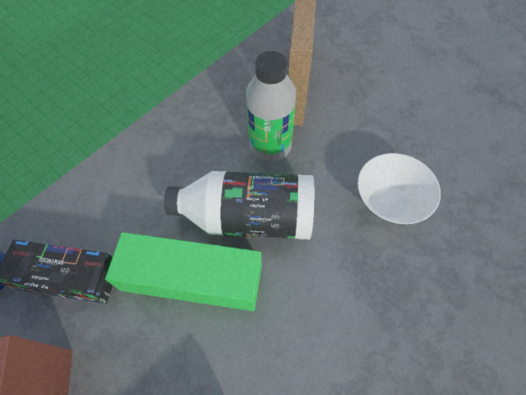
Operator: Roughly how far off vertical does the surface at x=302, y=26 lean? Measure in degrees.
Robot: 90
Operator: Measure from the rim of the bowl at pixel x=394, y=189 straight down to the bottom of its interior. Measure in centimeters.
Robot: 3.4
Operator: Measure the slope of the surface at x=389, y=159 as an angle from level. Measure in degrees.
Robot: 59
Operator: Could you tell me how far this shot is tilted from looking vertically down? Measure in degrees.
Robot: 28
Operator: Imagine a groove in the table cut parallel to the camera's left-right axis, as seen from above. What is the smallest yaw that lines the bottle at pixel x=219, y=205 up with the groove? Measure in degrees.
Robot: 3
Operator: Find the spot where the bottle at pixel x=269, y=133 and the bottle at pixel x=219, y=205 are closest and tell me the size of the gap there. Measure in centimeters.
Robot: 4.3
